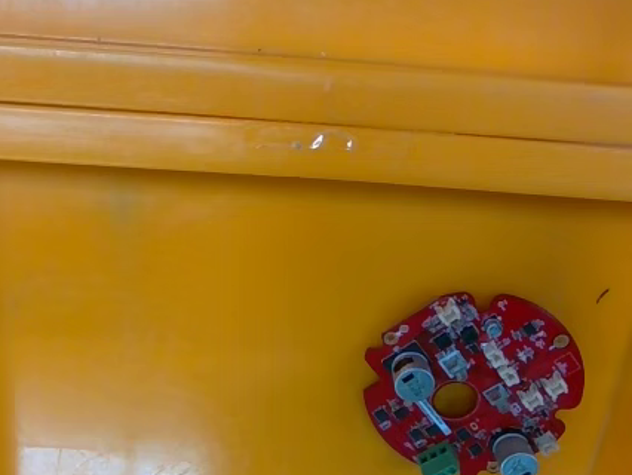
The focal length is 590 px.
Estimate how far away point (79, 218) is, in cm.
23.1
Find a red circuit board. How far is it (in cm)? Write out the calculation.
Position in the image: (472, 385)
Opposite edges: (365, 388), (583, 388)
Size in pixels = 583 - 365 = 218 px
Actual size: about 9.3 cm
Distance = focal length * actual size / size in pixels = 590 * 9.3 / 218 = 25.2 cm
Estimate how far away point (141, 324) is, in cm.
24.8
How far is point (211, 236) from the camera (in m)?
0.235
